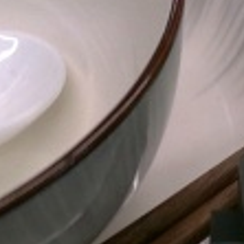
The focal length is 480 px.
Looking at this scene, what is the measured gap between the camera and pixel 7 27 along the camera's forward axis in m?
0.15

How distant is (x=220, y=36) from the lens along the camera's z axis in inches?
5.95

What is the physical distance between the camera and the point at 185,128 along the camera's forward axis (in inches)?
5.92

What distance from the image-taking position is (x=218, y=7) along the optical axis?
0.502 ft

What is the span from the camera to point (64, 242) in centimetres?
8.9

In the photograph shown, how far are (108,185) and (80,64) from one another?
60 mm

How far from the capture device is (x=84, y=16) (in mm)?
137

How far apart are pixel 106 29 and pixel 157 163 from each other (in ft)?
0.14

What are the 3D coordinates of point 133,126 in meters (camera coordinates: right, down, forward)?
(0.002, 0.001, 0.082)

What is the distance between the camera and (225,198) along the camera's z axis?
0.317 feet

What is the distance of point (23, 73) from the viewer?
0.459 feet

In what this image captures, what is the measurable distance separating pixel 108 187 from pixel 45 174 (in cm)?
2.1

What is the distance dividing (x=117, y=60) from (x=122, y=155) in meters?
0.05

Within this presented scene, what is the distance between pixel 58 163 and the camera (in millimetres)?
70

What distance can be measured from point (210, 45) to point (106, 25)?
0.04 m

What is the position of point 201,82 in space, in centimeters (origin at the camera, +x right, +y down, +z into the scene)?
(2.5, -1.3, 15.4)

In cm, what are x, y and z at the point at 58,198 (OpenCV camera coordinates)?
(-0.9, 1.2, 7.4)
